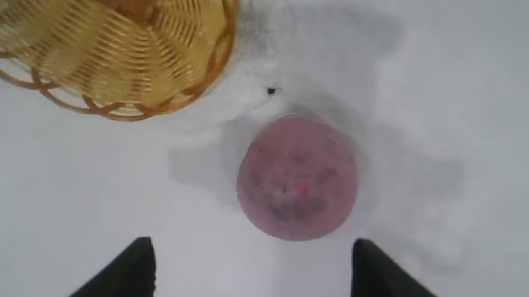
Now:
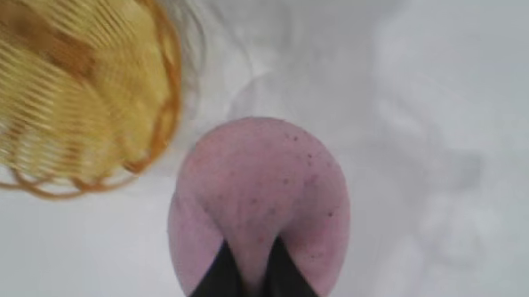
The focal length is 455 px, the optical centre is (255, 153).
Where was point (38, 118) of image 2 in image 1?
[104, 59]
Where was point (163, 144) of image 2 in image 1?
[217, 71]
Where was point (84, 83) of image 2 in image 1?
[145, 27]
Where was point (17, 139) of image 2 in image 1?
[88, 75]
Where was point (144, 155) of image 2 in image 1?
[200, 82]
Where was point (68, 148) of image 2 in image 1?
[130, 84]
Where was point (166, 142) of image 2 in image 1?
[220, 69]
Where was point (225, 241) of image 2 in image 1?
moved
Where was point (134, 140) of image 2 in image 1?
[190, 73]
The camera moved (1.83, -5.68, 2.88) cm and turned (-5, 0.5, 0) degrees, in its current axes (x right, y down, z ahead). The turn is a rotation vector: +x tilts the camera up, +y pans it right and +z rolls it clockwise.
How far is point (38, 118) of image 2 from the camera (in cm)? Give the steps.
Match in image 1: (104, 59)
Lens distortion: small
With the camera's turn undone = (104, 59) rotated by (5, -0.5, 0) degrees = (96, 16)
Parallax in y = 16 − 118 = -102 px
Pixels from centre = 16 − 153 = -137 px
Depth = (focal length × move down − pixels from centre × move ahead) / parallax = (455 × (-5.68) − (-137) × 2.88) / (-102) = (-2584.4 − (-394.56)) / (-102) = -2189.84 / (-102) = 21.5 cm
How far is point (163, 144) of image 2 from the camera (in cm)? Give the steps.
Match in image 1: (217, 71)
Lens distortion: small
With the camera's turn undone = (217, 71) rotated by (5, -0.5, 0) degrees = (212, 29)
Parallax in y = 29 − 144 = -115 px
Pixels from centre = 29 − 153 = -124 px
Depth = (focal length × move down − pixels from centre × move ahead) / parallax = (455 × (-5.68) − (-124) × 2.88) / (-115) = (-2584.4 − (-357.12)) / (-115) = -2227.28 / (-115) = 19.4 cm
